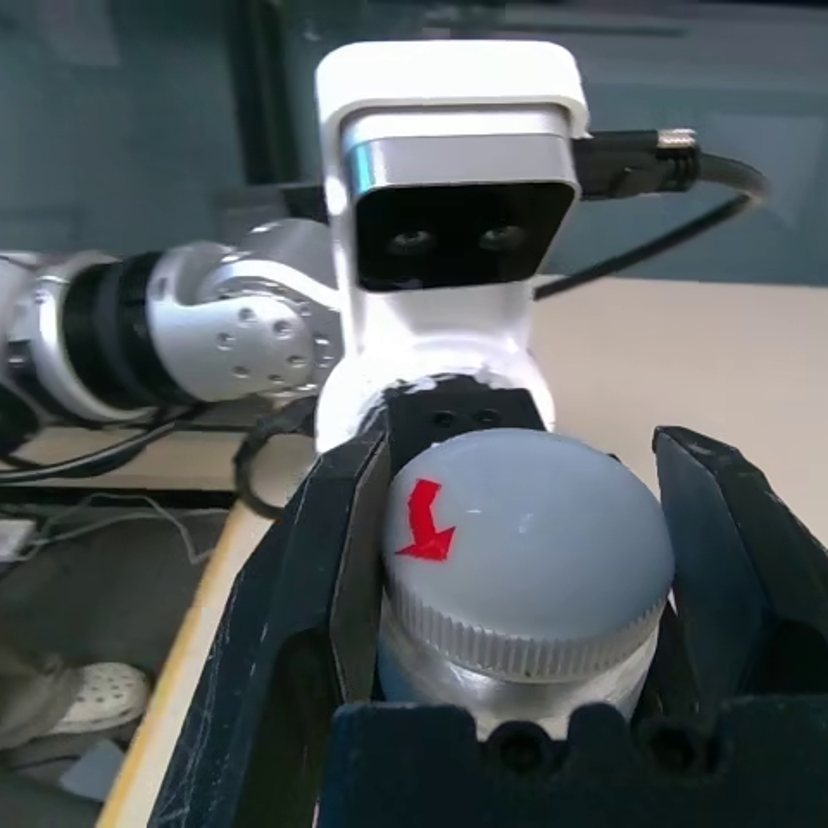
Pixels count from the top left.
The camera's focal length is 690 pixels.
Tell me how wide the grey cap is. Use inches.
1.8
